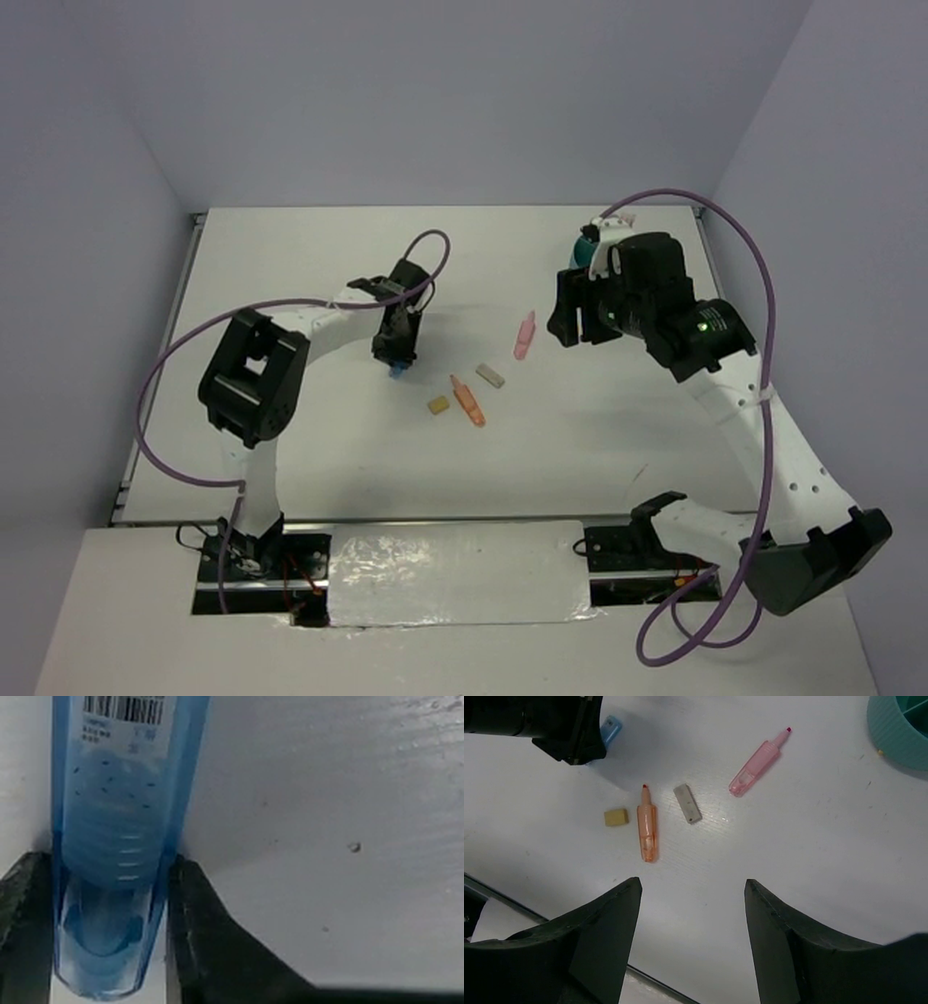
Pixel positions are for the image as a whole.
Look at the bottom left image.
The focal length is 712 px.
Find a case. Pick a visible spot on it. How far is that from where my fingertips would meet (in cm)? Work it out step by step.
Where the fingertips would meet: at (112, 873), depth: about 14.9 cm
Case: at (123, 770), depth: about 12.6 cm
Ahead = object depth - fingertip depth = 12.6 - 14.9 = -2.3 cm
Right of the fingertips: about 0.3 cm
Down from the fingertips: about -2.1 cm
Straight-line distance = sqrt(ahead^2 + right^2 + down^2) = sqrt((-2.3)^2 + 0.3^2 + (-2.1)^2) = 3.1 cm
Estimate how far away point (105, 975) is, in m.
0.15
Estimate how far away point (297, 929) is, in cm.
15.7
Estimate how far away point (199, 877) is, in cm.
13.0
